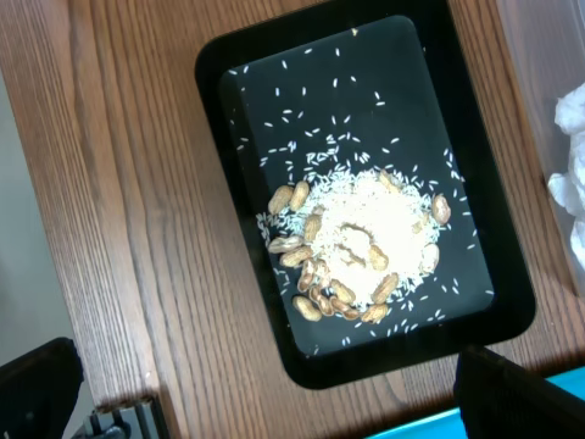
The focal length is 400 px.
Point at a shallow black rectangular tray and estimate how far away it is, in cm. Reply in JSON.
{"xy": [500, 318], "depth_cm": 31.1}
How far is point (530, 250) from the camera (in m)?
0.316
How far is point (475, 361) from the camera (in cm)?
8.8
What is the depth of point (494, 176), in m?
0.285
